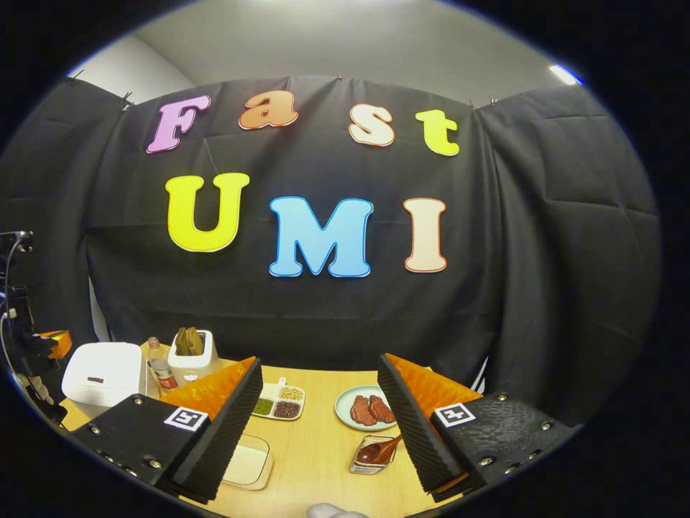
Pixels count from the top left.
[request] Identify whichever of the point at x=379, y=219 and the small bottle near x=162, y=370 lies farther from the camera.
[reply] the point at x=379, y=219
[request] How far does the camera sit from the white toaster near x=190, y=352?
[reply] 46.6 centimetres
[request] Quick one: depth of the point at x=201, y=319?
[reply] 70.2 centimetres
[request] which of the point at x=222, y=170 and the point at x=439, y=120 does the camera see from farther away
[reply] the point at x=439, y=120
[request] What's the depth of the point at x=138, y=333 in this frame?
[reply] 58.5 centimetres
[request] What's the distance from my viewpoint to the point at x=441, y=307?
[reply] 84.0 centimetres
